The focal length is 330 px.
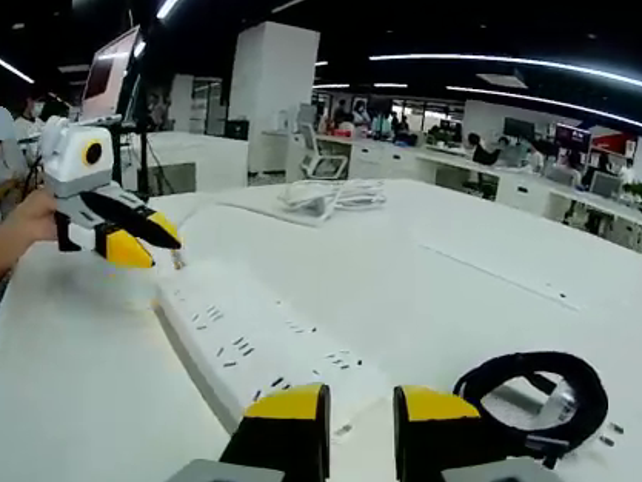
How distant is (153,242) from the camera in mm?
309

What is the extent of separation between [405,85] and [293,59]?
209.3 cm

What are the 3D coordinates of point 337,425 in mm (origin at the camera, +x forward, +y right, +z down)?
(175, 8, 112)

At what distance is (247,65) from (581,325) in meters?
5.860

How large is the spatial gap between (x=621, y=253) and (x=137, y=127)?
6.769ft

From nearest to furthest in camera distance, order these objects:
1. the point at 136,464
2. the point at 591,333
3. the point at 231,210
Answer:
the point at 136,464
the point at 591,333
the point at 231,210

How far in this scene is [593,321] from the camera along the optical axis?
0.285m

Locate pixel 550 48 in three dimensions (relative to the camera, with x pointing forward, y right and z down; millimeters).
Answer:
(3103, 3088, -2769)

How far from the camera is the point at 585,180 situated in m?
3.230

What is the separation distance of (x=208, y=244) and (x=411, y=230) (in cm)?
34.4

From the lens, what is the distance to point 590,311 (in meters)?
0.306

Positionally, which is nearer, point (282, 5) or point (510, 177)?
point (510, 177)

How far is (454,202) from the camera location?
33.23 inches

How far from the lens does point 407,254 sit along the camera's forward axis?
0.451 meters

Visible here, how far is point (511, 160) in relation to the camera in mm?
2970

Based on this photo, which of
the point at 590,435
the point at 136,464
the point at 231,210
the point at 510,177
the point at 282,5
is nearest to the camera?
the point at 590,435

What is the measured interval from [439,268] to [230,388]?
0.325m

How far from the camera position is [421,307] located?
0.317 metres

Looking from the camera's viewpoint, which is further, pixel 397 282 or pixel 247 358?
pixel 397 282

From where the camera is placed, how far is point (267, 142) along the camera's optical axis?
512.2 cm

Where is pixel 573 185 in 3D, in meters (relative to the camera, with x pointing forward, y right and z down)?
(3.188, 3.181, -0.744)

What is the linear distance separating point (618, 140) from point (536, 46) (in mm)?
2221

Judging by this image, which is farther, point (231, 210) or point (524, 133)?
point (524, 133)
